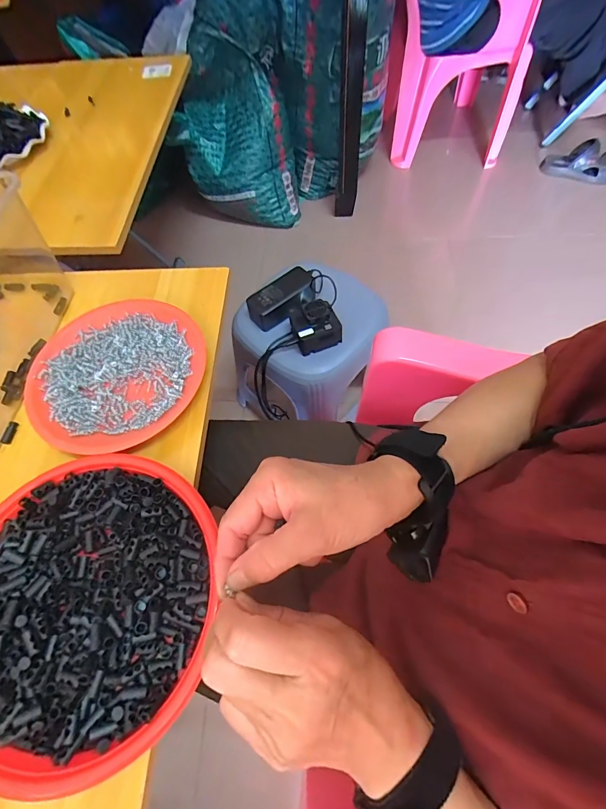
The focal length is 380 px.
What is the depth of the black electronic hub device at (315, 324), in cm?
67.3
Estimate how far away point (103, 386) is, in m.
0.415
